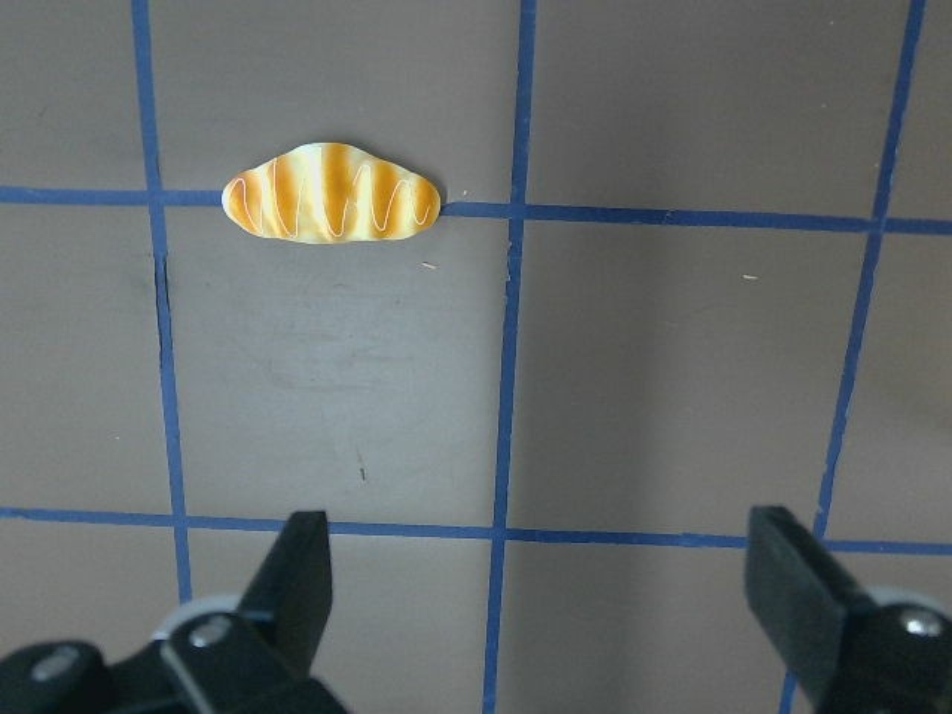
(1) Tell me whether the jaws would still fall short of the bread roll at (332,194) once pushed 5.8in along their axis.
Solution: yes
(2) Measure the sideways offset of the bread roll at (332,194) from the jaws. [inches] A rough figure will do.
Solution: The side-to-side move that centers the gripper on the bread roll at (332,194) is 4in left.
